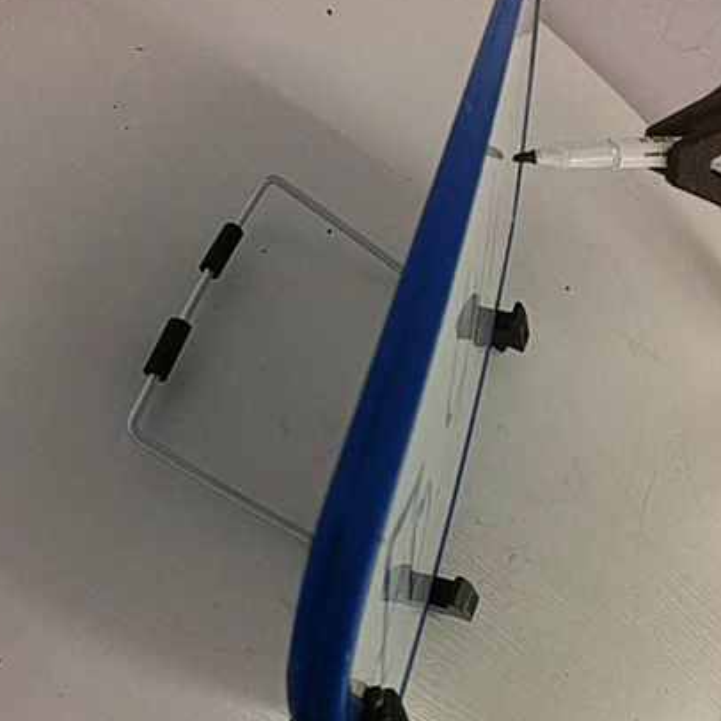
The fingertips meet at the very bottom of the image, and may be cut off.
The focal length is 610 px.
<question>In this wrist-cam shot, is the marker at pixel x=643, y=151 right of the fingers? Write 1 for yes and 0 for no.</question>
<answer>1</answer>
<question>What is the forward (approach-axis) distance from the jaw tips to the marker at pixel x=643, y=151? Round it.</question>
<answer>Roughly 5 in.</answer>
